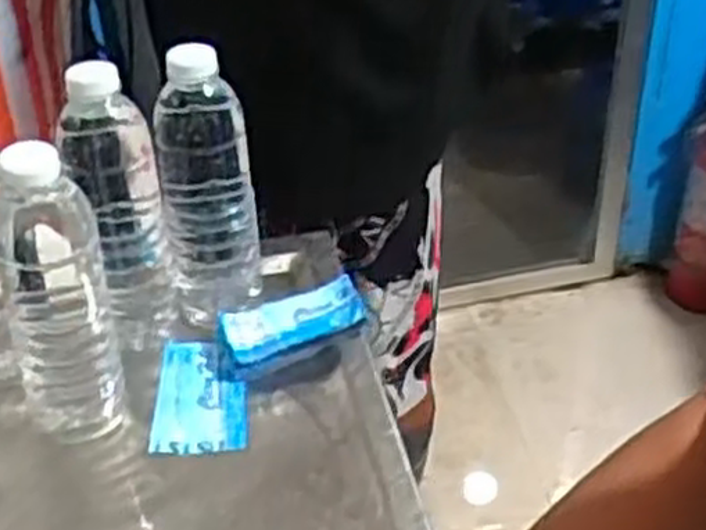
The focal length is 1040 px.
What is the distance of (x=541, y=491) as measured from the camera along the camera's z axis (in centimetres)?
183.5

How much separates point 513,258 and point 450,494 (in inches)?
33.83

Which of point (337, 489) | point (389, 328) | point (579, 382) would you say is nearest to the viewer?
point (337, 489)

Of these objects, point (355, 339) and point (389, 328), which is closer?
point (355, 339)

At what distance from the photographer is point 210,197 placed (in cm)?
74.3

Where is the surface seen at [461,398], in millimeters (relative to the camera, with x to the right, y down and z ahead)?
(198, 245, 1909)

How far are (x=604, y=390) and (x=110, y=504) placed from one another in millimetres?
1453

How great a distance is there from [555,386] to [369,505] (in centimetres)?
136.1

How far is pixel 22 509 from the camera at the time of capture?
2.163 ft

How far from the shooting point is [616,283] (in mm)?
2132

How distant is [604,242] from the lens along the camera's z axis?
2.196 m

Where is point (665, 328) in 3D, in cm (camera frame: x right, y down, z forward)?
(62.7, 12.7, 206.6)

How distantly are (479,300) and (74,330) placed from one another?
1493 mm

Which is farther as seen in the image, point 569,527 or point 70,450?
point 70,450

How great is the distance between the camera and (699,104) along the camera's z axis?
195.6cm

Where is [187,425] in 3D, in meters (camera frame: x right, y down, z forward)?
(-0.109, 0.106, 0.706)

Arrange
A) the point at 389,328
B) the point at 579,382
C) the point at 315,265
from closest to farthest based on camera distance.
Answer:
the point at 315,265 → the point at 389,328 → the point at 579,382

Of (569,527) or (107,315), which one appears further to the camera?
(107,315)

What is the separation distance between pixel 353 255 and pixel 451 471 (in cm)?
80.5

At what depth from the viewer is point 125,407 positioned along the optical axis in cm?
72.1

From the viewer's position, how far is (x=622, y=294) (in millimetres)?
2116

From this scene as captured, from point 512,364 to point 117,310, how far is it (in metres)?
1.357

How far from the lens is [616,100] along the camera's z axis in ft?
6.582
